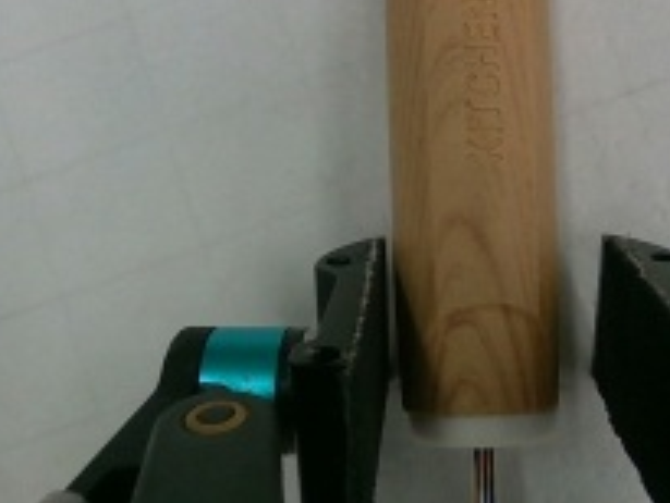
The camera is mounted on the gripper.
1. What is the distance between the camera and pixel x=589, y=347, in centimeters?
The distance between the lens and pixel x=589, y=347 is 10.5 centimeters.
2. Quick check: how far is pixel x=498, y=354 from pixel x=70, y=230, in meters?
Pixel x=498, y=354 and pixel x=70, y=230 are 0.072 meters apart.
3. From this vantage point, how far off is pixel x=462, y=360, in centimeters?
From the viewpoint of this photo, pixel x=462, y=360 is 8.4 centimeters away.
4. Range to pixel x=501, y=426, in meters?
Pixel x=501, y=426 sits 0.083 meters from the camera.
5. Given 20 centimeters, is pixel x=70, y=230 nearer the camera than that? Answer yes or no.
Yes
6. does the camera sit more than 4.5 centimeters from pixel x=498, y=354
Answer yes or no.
Yes
